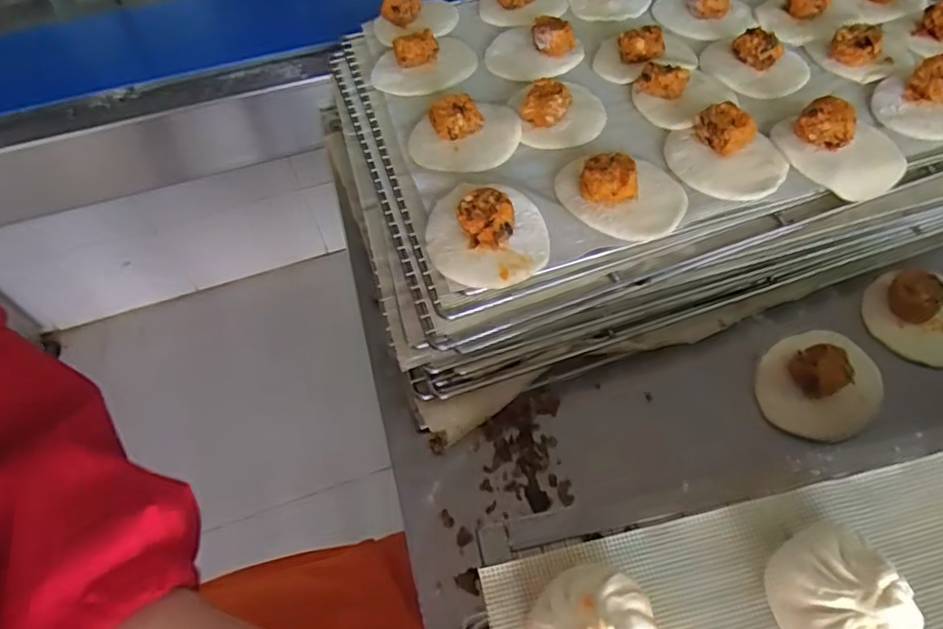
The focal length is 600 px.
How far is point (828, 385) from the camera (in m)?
0.45
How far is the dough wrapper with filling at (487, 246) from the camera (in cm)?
45.5
